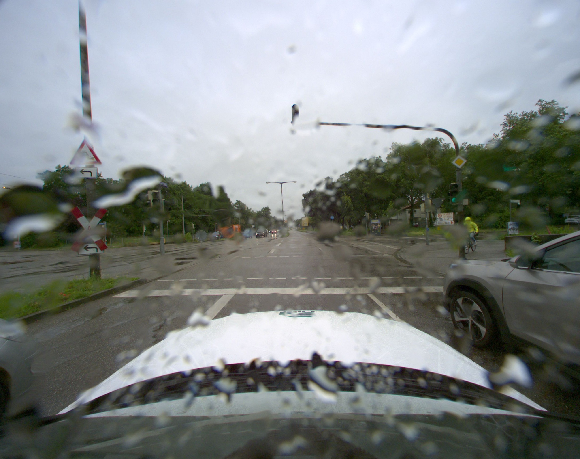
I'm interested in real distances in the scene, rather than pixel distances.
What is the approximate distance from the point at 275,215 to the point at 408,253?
29539 mm

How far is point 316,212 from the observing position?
2196 inches

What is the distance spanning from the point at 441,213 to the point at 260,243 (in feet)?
86.3

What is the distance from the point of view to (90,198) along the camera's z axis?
5812 cm

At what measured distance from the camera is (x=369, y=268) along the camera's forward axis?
8.21 m

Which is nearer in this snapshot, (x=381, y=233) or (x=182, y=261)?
(x=182, y=261)

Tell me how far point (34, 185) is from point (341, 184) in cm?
4177

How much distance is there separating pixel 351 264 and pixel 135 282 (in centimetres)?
760

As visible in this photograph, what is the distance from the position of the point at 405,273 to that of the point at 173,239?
164 ft

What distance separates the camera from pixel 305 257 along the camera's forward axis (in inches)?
435

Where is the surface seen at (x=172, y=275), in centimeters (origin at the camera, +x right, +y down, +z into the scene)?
(-426, 162, 762)

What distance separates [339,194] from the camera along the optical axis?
1699 inches

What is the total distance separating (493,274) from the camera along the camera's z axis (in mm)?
2474

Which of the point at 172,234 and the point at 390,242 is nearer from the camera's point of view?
the point at 390,242

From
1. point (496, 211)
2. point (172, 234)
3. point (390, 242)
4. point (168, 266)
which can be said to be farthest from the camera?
point (172, 234)

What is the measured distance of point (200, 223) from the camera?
231 feet

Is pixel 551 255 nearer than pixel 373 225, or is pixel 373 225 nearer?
pixel 551 255

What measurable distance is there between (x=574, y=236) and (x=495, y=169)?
190 feet

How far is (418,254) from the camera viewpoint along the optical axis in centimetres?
1154

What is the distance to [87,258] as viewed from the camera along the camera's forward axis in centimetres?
631

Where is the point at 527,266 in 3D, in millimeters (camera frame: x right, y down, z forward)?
(2209, 357, 2055)

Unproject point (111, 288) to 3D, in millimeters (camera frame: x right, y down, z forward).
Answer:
(-5112, 1671, 6095)

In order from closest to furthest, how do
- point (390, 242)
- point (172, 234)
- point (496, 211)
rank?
point (390, 242)
point (496, 211)
point (172, 234)
